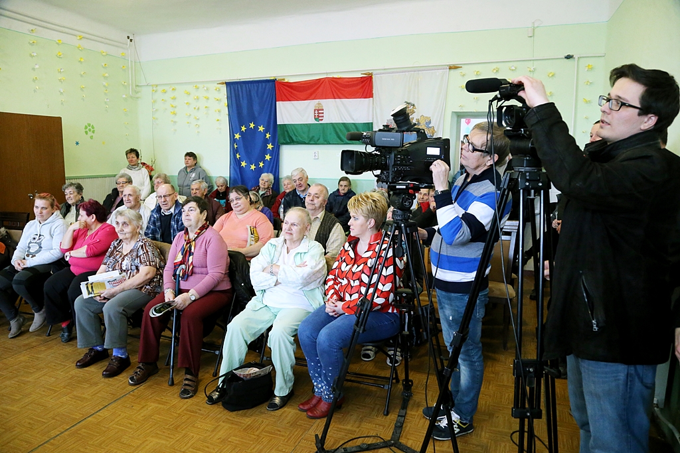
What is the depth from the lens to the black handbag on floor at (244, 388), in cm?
261.1
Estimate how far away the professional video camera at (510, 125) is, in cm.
137.6
